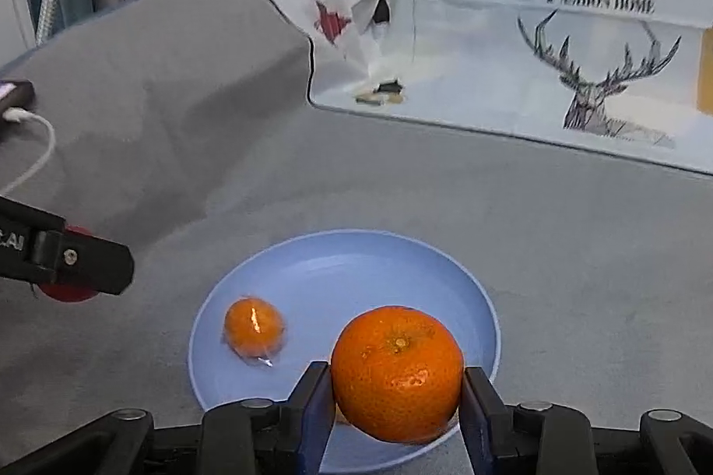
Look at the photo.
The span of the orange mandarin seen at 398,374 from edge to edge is 3cm.
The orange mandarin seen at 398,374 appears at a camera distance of 13cm.
